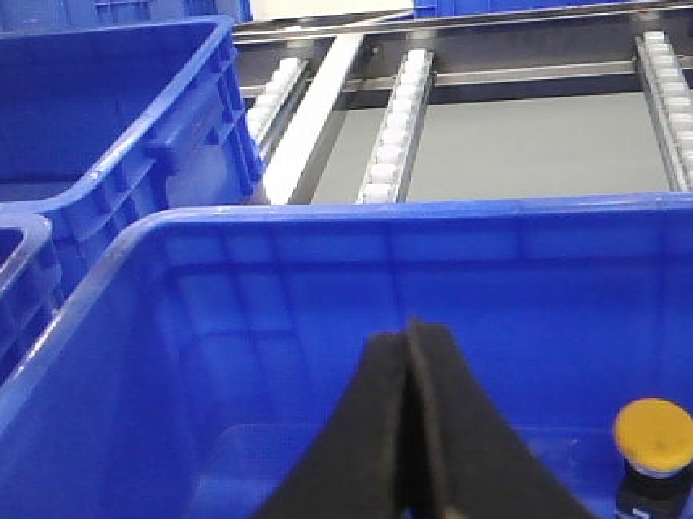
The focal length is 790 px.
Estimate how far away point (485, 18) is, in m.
1.072
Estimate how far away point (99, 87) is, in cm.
79.0
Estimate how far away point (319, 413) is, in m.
0.496
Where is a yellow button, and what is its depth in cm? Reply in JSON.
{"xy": [653, 431], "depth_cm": 37.8}
